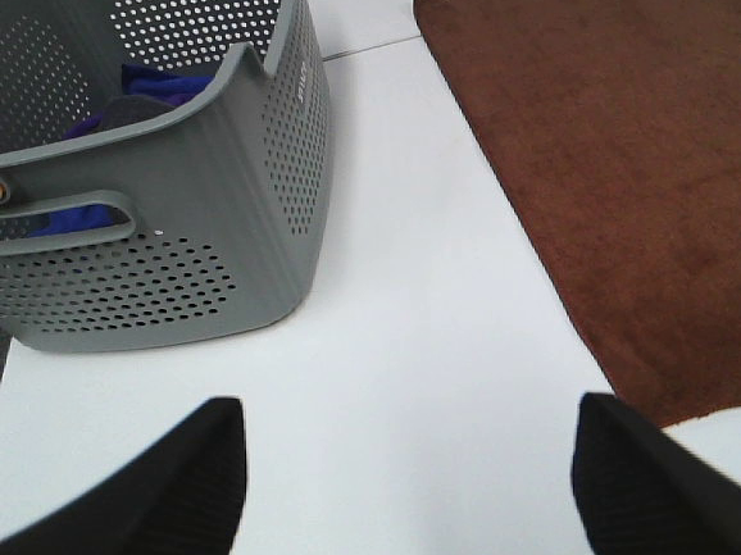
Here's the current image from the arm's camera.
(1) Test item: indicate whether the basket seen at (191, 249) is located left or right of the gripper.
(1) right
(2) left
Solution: 2
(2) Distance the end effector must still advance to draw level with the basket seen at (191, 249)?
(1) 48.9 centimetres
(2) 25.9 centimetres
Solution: 2
